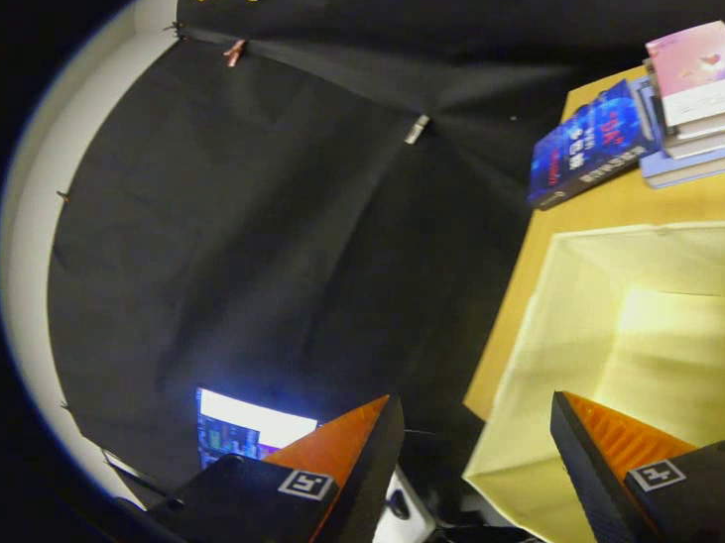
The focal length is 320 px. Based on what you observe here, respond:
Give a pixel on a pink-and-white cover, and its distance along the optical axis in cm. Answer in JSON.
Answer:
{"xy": [710, 74], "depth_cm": 13.1}

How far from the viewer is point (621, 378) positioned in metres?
0.258

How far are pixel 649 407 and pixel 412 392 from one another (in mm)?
717

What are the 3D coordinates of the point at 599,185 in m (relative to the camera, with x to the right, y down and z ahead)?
(0.354, -0.160, 0.389)

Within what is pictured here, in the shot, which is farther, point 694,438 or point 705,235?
point 694,438

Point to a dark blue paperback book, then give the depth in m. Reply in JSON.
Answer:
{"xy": [591, 144], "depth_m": 0.361}

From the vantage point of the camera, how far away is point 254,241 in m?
0.910

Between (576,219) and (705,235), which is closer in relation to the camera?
(705,235)

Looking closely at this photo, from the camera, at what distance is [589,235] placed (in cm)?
20.4

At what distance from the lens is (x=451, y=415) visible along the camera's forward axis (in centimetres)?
86.3

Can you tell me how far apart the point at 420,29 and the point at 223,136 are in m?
0.692

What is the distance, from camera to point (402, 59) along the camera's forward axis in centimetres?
74.7

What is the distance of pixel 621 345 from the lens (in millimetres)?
274

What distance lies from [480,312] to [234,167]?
2.956 feet

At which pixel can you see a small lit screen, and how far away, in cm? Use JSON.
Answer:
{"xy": [249, 426], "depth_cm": 73.8}

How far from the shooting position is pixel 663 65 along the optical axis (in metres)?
0.207

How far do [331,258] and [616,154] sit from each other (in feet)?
2.387

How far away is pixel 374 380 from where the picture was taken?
87.6 centimetres

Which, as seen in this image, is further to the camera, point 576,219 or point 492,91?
point 492,91

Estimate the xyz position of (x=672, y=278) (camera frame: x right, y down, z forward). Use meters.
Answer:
(0.275, 0.009, 0.195)
